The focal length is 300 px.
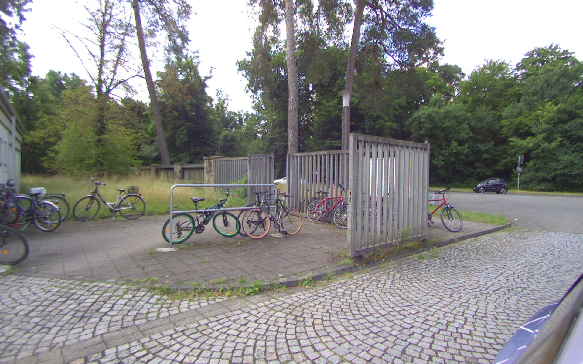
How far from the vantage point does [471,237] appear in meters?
8.17

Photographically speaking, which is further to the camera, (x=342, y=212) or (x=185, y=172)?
(x=185, y=172)

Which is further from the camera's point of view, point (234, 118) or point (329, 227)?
point (234, 118)

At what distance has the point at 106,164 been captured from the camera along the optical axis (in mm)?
26904

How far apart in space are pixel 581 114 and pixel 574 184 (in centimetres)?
786

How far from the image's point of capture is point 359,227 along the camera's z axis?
8438 mm

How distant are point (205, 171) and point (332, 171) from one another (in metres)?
9.39

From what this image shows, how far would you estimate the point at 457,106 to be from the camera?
38.7 m

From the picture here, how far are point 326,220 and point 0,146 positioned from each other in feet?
40.2

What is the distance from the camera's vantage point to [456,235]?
309 inches

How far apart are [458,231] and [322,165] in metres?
4.21

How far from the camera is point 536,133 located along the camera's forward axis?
3944 centimetres

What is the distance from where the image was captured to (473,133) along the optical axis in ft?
133

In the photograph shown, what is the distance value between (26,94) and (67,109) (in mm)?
14135

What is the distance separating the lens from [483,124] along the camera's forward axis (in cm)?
4214

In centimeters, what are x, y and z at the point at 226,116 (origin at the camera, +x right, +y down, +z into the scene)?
(-1513, -1485, 7469)

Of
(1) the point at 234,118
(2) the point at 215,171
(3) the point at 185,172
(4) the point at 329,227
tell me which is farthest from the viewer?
(1) the point at 234,118

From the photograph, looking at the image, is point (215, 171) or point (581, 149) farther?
point (581, 149)

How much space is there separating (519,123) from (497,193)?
1698cm

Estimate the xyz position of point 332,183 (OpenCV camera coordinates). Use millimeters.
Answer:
(1370, 150, 9243)

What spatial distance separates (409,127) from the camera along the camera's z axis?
43080mm

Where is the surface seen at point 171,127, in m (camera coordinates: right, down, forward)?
(-21.69, -9.21, 56.18)

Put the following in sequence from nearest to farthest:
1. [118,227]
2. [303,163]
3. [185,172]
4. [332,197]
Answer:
[118,227] < [332,197] < [303,163] < [185,172]
